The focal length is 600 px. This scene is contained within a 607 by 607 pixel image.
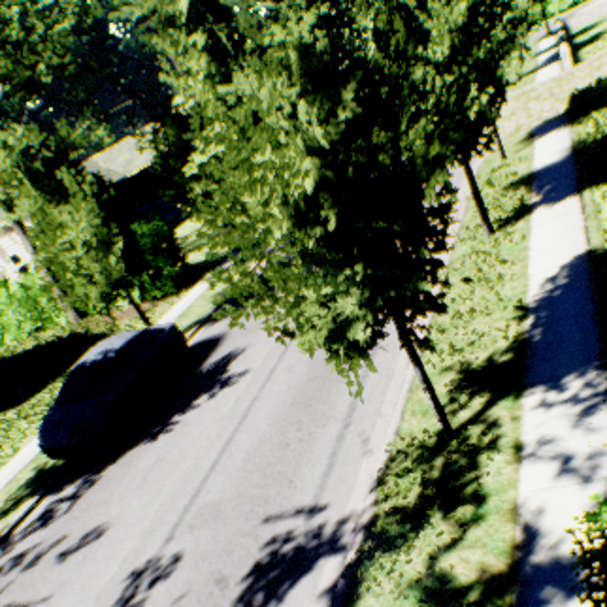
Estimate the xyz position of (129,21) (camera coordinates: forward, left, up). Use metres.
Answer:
(89.52, 21.92, 35.30)

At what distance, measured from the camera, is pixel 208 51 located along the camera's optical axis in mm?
6629

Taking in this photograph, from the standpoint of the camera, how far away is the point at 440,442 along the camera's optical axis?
8.12 metres

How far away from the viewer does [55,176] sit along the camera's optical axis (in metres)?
18.2

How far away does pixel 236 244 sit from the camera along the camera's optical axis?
6.92m

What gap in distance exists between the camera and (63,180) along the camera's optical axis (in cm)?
1825

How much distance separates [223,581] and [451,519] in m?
3.31

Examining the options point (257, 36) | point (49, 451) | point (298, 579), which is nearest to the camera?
point (257, 36)

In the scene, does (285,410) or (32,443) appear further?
(32,443)

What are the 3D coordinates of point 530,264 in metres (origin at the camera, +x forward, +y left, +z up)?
(12.16, -4.61, 0.75)

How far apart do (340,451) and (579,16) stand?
47.3 meters

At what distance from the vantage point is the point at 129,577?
8959mm

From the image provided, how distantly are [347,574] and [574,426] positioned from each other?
131 inches

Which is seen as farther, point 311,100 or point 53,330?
point 53,330

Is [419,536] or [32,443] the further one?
[32,443]

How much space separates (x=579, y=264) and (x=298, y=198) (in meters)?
7.21

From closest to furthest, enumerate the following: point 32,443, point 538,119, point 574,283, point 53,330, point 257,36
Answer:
point 257,36, point 574,283, point 32,443, point 538,119, point 53,330

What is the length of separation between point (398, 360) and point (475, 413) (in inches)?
123

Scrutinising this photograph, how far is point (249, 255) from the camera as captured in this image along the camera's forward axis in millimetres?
6954

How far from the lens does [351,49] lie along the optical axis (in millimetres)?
6196

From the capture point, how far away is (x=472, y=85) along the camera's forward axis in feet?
41.5

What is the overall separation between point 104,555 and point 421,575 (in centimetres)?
620

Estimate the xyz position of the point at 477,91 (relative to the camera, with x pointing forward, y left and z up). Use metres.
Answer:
(13.07, -3.62, 4.22)
